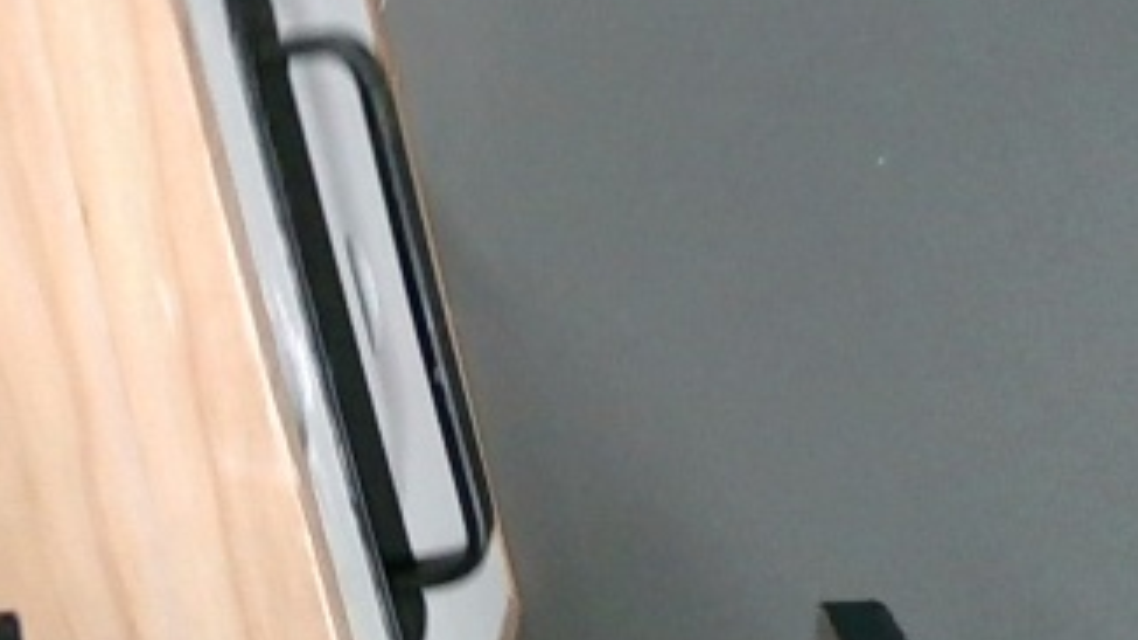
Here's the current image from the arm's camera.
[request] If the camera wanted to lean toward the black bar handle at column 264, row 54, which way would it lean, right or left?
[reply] Left.
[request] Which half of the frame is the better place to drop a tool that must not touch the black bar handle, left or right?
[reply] Right.
